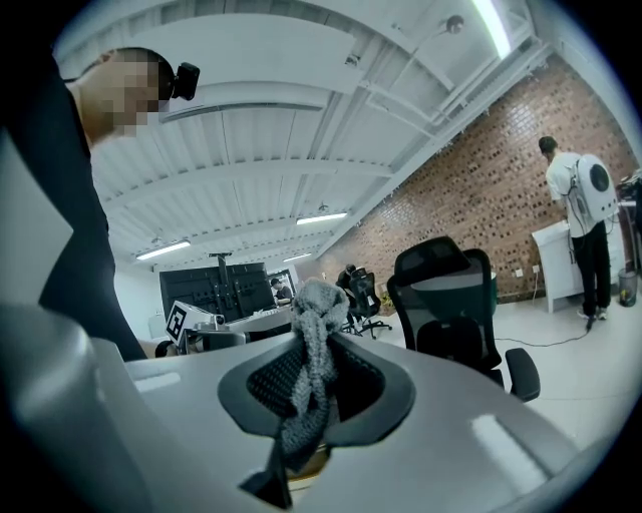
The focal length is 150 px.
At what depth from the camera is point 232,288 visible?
1.418 meters

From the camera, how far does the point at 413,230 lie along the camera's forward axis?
2566 millimetres

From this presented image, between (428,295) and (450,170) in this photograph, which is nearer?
(428,295)

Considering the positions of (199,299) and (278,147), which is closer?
(199,299)

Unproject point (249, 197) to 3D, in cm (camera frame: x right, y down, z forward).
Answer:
(-122.1, -97.8, 231.0)

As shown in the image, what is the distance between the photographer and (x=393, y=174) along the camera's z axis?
8.597 ft

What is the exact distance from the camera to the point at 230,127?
1116 mm

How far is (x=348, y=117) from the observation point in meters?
1.441

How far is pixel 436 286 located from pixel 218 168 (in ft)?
7.643

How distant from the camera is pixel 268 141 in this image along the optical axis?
1469 mm

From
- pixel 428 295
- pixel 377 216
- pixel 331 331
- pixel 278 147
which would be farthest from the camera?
pixel 377 216

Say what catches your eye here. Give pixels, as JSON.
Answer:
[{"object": "grey knitted cloth", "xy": [311, 366]}]

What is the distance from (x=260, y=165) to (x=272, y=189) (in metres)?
0.646

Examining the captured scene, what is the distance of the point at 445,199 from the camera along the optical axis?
6.243 ft

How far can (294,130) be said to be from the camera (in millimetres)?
1438

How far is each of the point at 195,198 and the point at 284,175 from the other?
1.414 meters

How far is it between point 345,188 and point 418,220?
1571mm

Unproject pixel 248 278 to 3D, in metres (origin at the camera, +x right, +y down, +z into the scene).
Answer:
(-0.860, 0.255, 1.655)
